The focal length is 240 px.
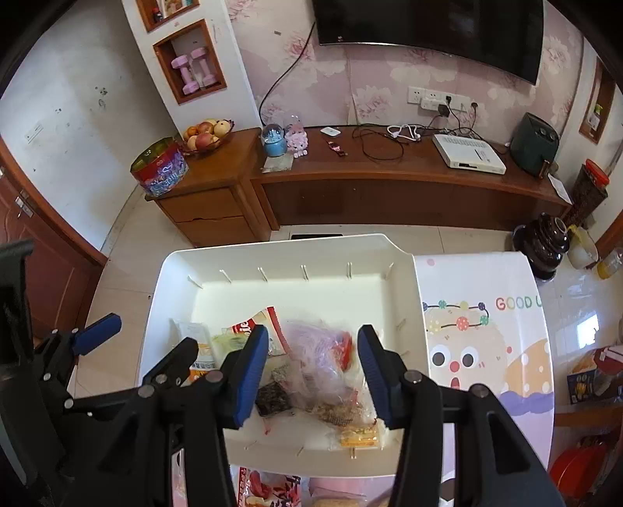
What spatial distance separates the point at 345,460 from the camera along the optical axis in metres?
0.18

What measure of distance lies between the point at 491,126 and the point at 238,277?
1.42 m

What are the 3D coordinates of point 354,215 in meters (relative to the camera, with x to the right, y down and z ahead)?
(0.204, -0.254, 1.114)

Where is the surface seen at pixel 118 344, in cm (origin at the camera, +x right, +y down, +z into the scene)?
(-118.0, 46.0, 103.7)

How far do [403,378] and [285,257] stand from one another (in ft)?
0.76

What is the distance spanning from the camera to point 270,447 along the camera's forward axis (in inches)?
8.72

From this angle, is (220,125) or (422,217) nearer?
(220,125)

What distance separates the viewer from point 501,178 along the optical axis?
0.77 m

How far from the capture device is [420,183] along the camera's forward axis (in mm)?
863

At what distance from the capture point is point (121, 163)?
4.723ft

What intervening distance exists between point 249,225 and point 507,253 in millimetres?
967

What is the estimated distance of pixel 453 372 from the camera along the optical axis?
240mm

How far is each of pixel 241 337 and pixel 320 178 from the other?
779mm

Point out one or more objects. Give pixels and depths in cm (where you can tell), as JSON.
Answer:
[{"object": "dark television", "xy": [428, 27]}, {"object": "long wooden cabinet", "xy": [389, 183], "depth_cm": 89.2}]

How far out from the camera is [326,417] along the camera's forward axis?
0.733 feet

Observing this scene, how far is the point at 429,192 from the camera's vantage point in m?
0.91

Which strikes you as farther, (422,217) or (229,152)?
(422,217)

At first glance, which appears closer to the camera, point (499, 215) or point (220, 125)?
point (220, 125)
